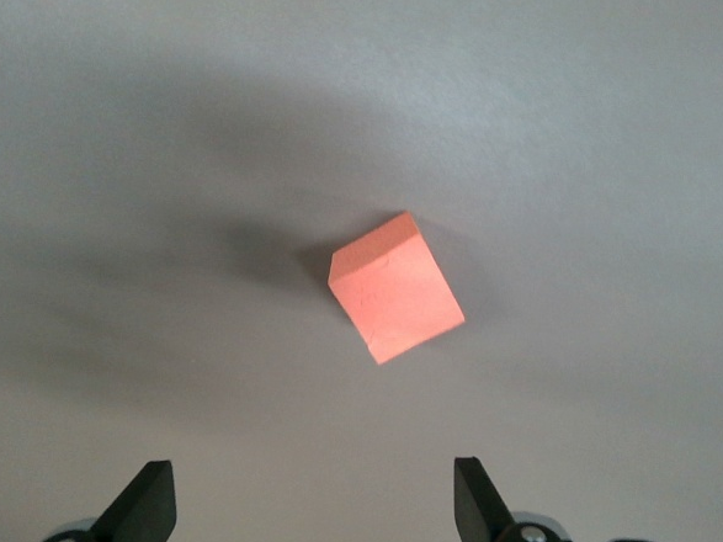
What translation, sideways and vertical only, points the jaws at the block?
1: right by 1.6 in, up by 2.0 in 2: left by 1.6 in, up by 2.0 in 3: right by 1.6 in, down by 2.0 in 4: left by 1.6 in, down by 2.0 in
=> 1
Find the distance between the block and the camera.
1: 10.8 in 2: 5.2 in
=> 1
